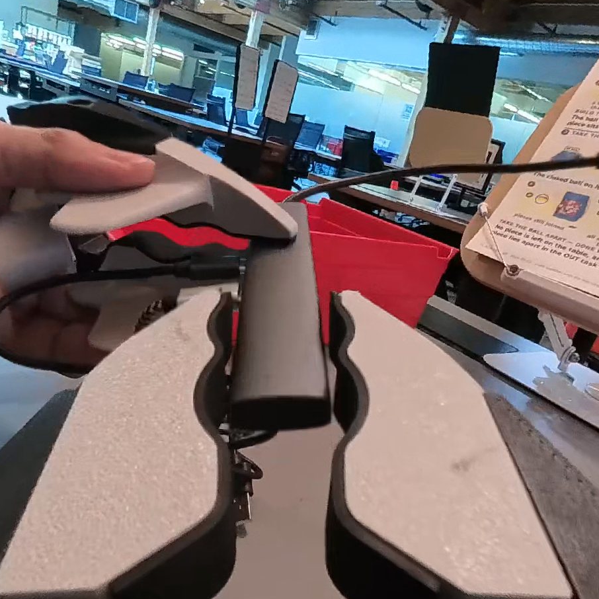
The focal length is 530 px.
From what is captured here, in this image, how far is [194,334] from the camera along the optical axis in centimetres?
10.7

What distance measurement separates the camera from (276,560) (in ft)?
0.72

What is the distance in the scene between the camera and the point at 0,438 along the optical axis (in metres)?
0.24

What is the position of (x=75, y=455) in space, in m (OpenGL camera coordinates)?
(-0.034, -0.024, -0.078)

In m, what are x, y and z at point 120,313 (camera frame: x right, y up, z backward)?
(-0.066, -0.006, -0.191)

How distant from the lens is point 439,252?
21.21 inches

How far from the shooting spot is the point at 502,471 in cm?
7.9

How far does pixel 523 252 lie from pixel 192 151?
376mm

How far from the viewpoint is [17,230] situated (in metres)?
0.18

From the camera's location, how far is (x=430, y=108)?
2.17 m

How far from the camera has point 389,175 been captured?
0.29m

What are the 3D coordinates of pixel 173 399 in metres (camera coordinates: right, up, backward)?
(-0.022, -0.018, -0.090)

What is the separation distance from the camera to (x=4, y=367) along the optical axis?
11.93 inches
